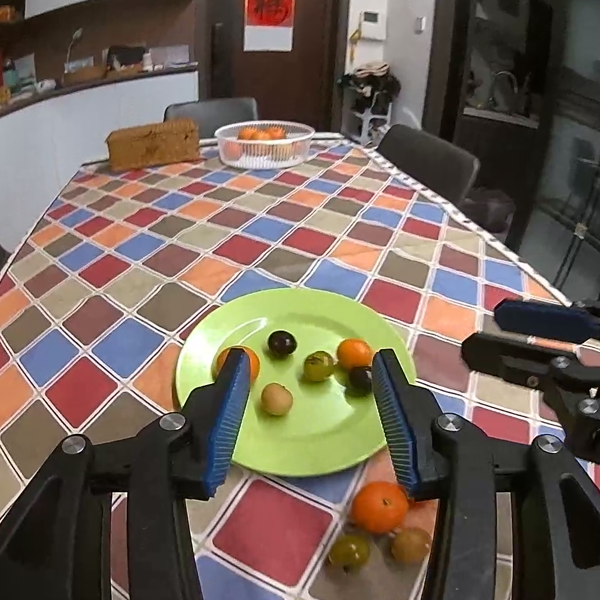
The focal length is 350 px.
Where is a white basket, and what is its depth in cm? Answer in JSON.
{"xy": [264, 157], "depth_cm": 83.0}
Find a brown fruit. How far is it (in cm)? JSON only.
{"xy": [410, 545], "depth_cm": 17.1}
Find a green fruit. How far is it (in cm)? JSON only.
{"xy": [349, 552], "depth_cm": 16.8}
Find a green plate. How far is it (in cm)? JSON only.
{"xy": [309, 444], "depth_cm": 24.9}
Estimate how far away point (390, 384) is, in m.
0.105
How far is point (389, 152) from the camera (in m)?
0.911
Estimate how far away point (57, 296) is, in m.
0.388
